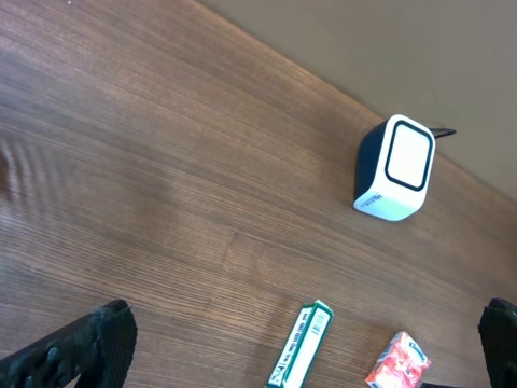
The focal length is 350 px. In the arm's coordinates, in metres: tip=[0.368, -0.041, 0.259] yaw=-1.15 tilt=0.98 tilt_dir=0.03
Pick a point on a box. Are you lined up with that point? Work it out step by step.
Box: at (307, 333)
Going straight down, the gripper lands at: (155, 339)
Offset right in the image ≈ 0.138 m
Offset up in the image ≈ 0.008 m
Image right, in the arm's axes = (cos(yaw), sin(yaw)) = (cos(-1.15), sin(-1.15)) = (0.408, -0.913)
Image up, in the arm's axes = (-sin(yaw), cos(yaw)) = (0.913, 0.408)
Move = offset right × image right + offset up × image up = 0.138 × (0.408, -0.913) + 0.008 × (0.913, 0.408) = (0.064, -0.123) m
Goal = tip + move = (0.368, -0.041) + (0.064, -0.123) = (0.432, -0.164) m
Length of the move = √(0.064² + (-0.123)²) = 0.139 m
Lined up (within 0.02 m)? 0.139 ≥ 0.02, so no
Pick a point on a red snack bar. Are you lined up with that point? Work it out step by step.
Red snack bar: at (403, 362)
Going straight down, the gripper lands at: (155, 339)
Offset right in the image ≈ 0.273 m
Offset up in the image ≈ -0.020 m
Image right, in the arm's axes = (cos(yaw), sin(yaw)) = (cos(-1.15), sin(-1.15)) = (0.408, -0.913)
Image up, in the arm's axes = (-sin(yaw), cos(yaw)) = (0.913, 0.408)
Move = offset right × image right + offset up × image up = 0.273 × (0.408, -0.913) + (-0.020) × (0.913, 0.408) = (0.093, -0.257) m
Goal = tip + move = (0.368, -0.041) + (0.093, -0.257) = (0.461, -0.298) m
Length of the move = √(0.093² + (-0.257)²) = 0.273 m
Lined up (within 0.02 m)? 0.273 ≥ 0.02, so no
